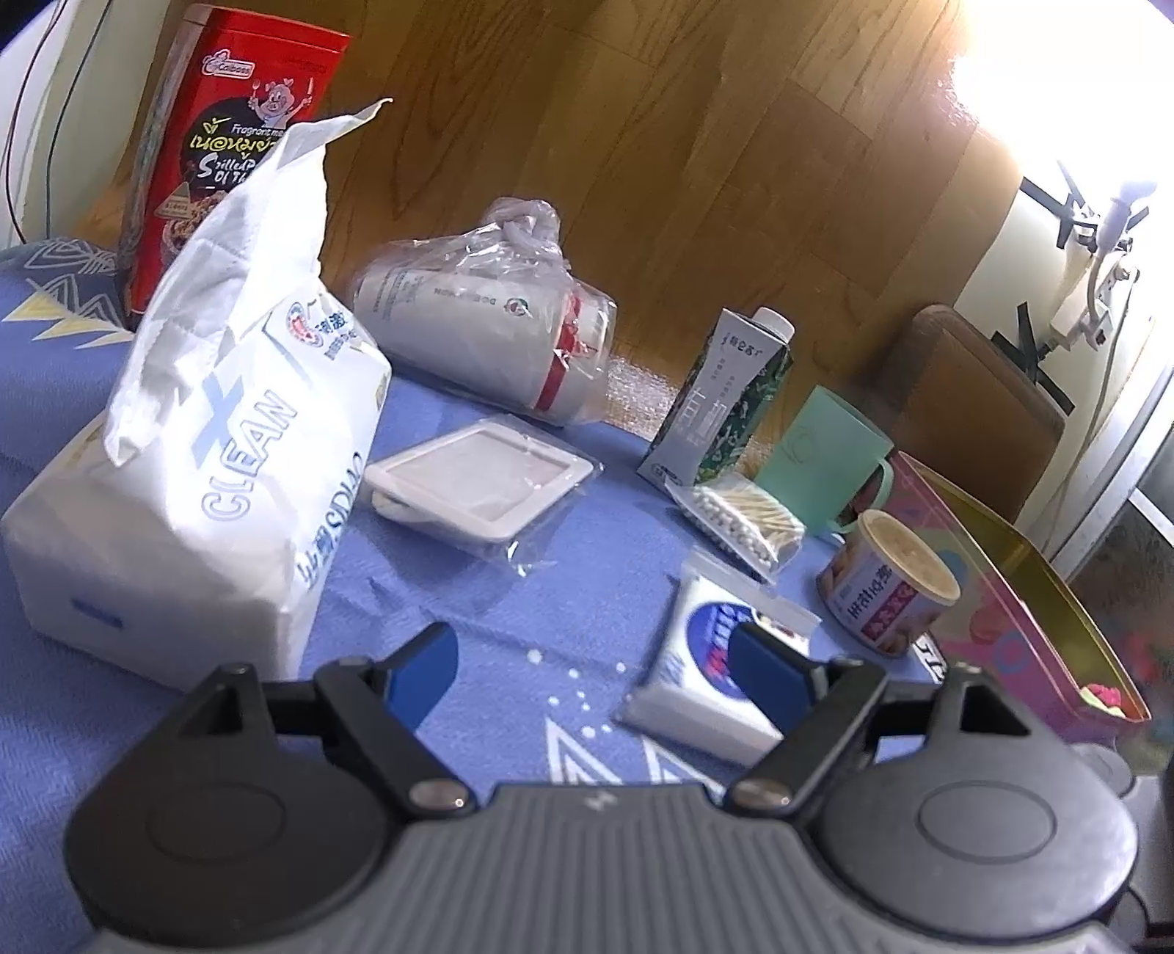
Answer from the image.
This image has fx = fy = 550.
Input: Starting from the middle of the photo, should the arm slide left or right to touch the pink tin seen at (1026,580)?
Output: right
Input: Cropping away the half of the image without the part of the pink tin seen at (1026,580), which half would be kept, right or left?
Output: right
